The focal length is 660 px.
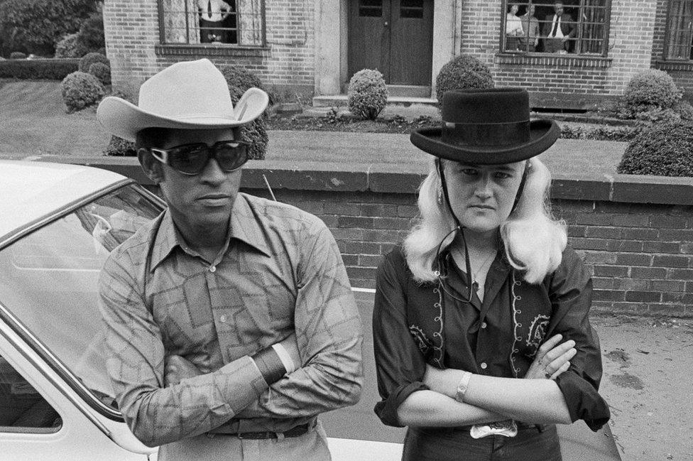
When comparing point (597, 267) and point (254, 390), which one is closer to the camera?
point (254, 390)

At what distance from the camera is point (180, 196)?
5.98 feet

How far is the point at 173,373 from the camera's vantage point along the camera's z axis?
1.88 meters

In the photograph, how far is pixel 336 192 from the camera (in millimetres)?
5242

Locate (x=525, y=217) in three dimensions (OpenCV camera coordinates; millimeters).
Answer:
(546, -41, 2029)

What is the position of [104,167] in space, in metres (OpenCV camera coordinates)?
(-1.94, -0.50, 5.34)

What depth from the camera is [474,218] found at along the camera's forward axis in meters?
1.95

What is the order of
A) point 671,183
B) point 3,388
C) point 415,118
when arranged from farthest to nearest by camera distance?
1. point 415,118
2. point 671,183
3. point 3,388

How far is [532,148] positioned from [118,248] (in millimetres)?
1231

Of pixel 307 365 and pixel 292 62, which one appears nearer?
pixel 307 365

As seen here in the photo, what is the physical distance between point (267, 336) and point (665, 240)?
4.22 m

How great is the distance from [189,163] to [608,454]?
1.81 metres

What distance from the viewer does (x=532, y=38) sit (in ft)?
47.0

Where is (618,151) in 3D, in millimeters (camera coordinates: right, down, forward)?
(4034, -1171, 9859)

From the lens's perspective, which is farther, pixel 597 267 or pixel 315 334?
pixel 597 267

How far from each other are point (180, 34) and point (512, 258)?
1384 cm

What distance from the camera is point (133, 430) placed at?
1790 millimetres

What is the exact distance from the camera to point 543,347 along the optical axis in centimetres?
193

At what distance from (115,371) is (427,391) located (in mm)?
880

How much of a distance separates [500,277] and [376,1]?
45.9 ft

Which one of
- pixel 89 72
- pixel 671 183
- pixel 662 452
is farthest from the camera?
pixel 89 72

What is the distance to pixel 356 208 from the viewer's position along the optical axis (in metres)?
5.27

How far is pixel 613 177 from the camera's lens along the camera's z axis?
16.6ft
